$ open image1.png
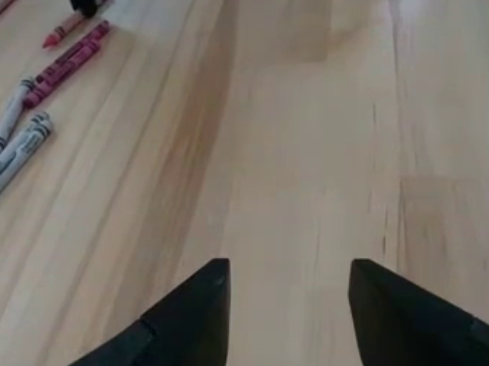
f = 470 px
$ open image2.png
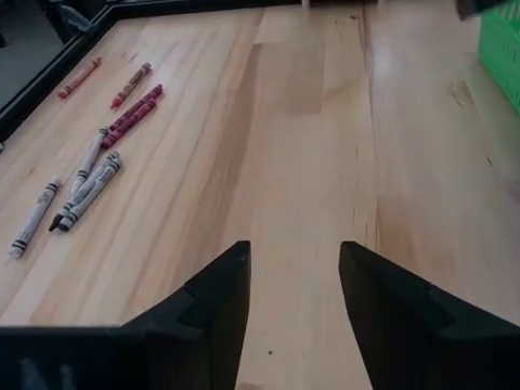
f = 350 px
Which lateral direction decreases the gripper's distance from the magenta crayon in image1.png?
left
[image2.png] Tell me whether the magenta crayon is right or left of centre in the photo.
left
